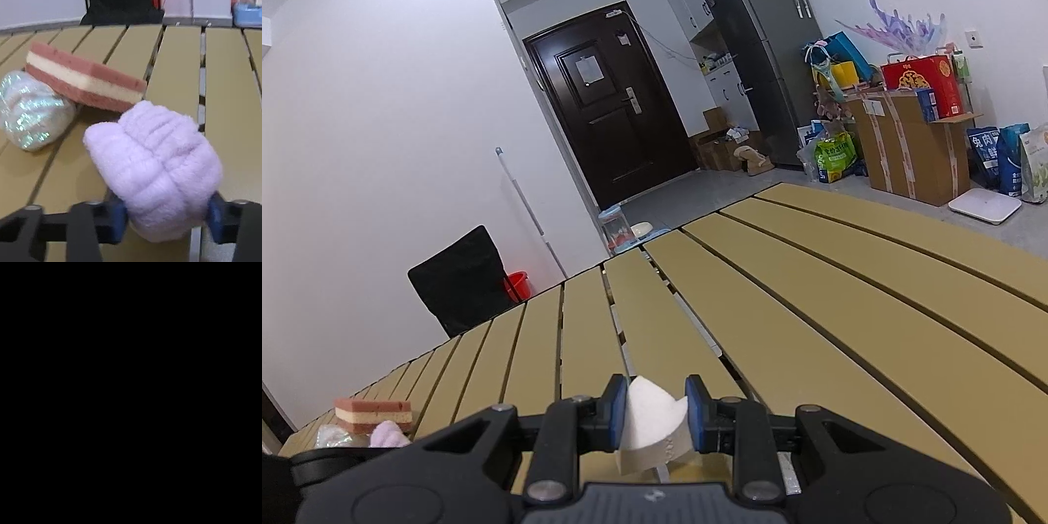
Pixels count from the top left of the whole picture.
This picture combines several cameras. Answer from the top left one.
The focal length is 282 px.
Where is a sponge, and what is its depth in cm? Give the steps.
Position in the image: (85, 76)
Opposite edges: (75, 102), (90, 60)
Apparent span = √((90 - 75)² + (102 - 60)²) = 45 px
Real span ≈ 3.2 cm
Depth = focal length × real span / apparent span = 282 × 3.2 / 45 = 20.1 cm
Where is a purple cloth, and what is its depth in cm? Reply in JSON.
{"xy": [156, 168], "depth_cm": 12.3}
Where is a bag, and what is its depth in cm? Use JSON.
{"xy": [32, 111], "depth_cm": 19.6}
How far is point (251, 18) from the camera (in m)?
1.518
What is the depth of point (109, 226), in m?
0.095
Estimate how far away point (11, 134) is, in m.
0.198
